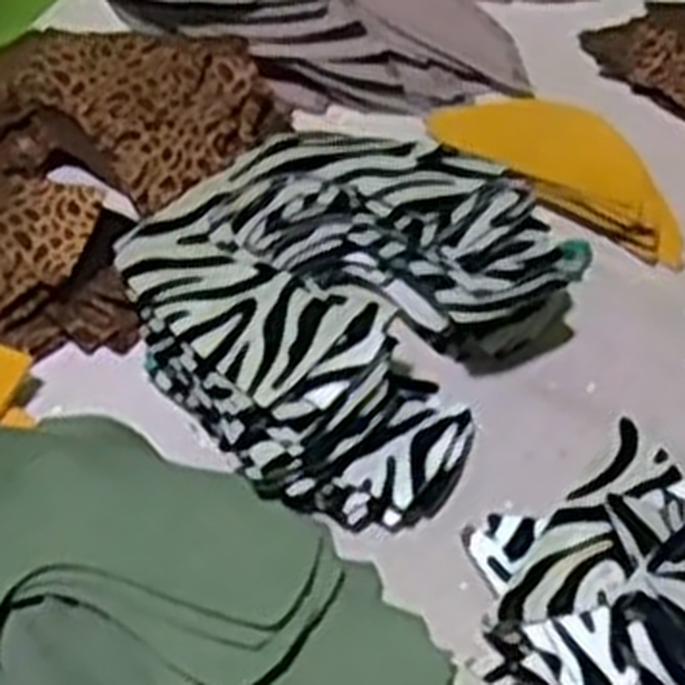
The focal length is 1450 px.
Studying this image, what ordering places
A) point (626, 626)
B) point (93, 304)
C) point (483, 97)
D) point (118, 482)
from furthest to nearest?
point (483, 97)
point (93, 304)
point (118, 482)
point (626, 626)

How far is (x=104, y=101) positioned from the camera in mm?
732

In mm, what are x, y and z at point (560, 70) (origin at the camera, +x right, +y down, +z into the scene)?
(113, -141, 744)

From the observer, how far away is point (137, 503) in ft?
1.90

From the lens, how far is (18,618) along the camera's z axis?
1.769 feet

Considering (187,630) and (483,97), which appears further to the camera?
(483,97)

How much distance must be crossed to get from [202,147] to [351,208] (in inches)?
3.93

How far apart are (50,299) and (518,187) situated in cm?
22.1

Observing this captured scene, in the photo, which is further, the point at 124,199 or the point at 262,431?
the point at 124,199

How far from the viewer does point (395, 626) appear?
55.9 cm

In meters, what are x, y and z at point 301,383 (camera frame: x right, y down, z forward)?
(-0.017, 0.017, 0.584)

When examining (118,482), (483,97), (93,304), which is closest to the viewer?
(118,482)

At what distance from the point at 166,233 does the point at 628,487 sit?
232mm

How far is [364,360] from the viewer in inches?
22.98

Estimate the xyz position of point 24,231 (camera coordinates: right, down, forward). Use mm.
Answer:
(-147, -51, 672)

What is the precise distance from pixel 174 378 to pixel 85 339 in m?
0.06

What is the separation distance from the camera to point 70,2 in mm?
808

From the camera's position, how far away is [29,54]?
0.75 m

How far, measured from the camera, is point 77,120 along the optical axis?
2.401ft

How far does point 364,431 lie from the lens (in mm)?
586

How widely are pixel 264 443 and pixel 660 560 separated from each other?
16.5 cm

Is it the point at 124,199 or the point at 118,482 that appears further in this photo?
the point at 124,199

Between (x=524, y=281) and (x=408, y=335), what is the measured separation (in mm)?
78
